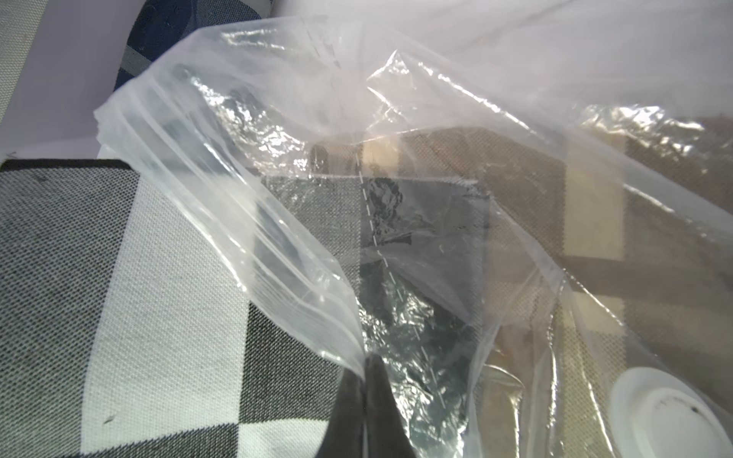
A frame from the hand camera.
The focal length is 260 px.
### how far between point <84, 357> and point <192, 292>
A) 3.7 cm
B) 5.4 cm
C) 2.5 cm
B

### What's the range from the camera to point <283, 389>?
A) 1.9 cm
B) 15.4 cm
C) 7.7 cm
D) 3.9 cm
B

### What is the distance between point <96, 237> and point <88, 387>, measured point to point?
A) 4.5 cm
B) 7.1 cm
B

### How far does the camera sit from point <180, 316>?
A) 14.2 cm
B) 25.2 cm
A

